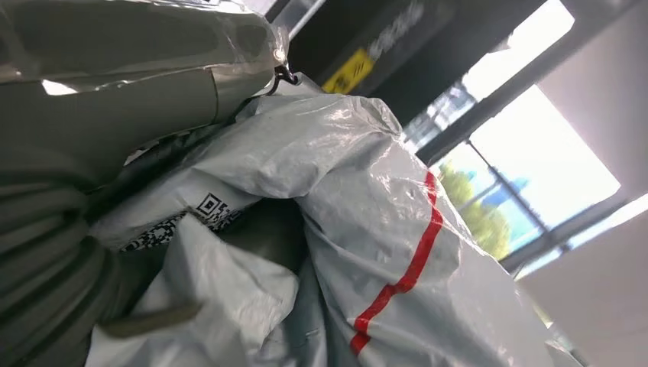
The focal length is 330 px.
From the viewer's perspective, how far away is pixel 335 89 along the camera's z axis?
0.33 m
